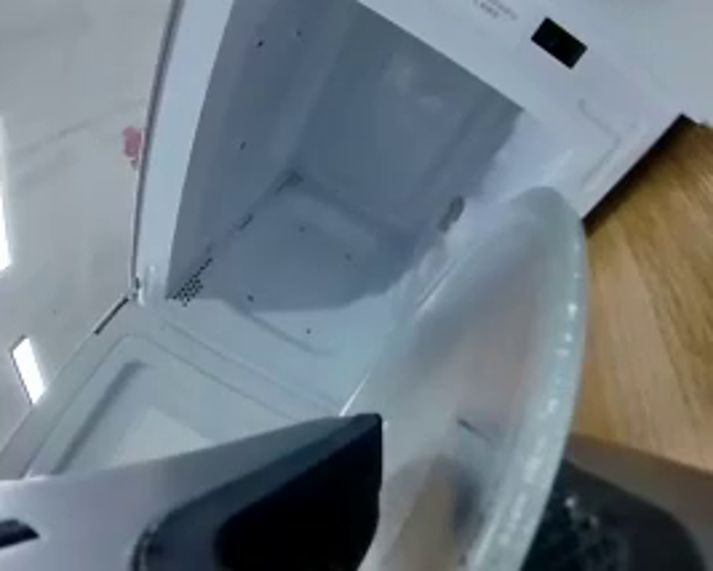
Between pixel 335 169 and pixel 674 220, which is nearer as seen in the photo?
pixel 674 220

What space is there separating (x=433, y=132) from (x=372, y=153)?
0.077 metres

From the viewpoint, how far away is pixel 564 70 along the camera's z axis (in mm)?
135

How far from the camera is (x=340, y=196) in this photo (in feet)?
1.633

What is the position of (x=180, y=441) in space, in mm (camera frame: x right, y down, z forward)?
(-131, 116, 291)

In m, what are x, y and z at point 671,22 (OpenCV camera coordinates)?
(0.101, -0.084, 0.089)

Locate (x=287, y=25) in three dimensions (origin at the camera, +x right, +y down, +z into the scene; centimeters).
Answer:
(-5.9, -19.6, 27.2)

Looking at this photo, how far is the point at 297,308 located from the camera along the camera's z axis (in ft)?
1.307

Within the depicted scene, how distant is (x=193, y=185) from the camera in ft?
0.824

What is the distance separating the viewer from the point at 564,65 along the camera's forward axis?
134 mm

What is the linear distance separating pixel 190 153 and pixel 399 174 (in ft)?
0.928

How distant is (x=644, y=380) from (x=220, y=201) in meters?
0.338

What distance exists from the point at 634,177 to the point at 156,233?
0.306 meters

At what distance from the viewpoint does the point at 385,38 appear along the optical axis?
0.355 m

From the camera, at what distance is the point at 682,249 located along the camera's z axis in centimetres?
12.7

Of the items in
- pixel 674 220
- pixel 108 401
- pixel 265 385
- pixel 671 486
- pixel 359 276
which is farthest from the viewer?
pixel 359 276

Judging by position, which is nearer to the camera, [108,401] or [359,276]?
[108,401]

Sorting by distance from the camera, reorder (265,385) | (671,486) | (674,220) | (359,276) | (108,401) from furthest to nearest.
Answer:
1. (359,276)
2. (265,385)
3. (108,401)
4. (674,220)
5. (671,486)

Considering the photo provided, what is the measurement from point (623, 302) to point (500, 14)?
13.4 centimetres

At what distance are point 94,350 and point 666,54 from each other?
0.381m

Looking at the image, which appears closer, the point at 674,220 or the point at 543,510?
the point at 543,510

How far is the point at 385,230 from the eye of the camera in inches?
19.87

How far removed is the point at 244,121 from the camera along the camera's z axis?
0.324 m
